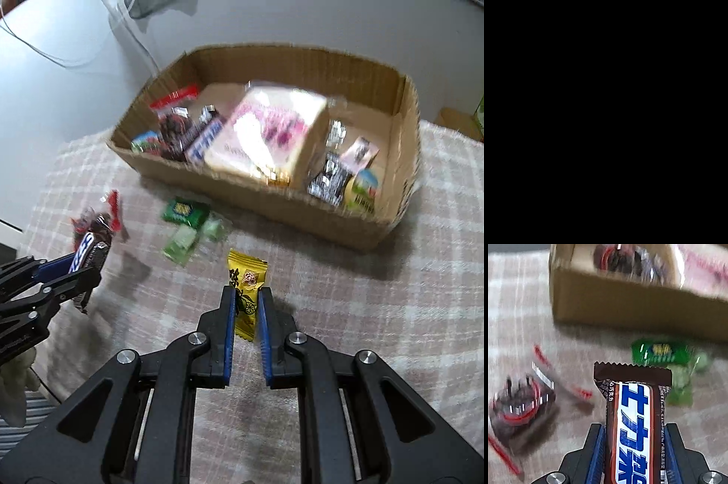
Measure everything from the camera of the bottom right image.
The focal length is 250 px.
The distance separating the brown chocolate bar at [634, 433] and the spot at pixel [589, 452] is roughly 2.3 cm.
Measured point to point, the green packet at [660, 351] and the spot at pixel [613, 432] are 10.6 cm apart.
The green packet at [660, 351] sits 19.9 cm from the camera.
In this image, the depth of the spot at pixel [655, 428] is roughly 11.0 cm.
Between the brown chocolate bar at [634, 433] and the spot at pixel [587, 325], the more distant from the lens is the spot at pixel [587, 325].
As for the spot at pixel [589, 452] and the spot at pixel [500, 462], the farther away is the spot at pixel [500, 462].
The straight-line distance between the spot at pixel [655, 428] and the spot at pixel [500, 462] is 10.5 cm.
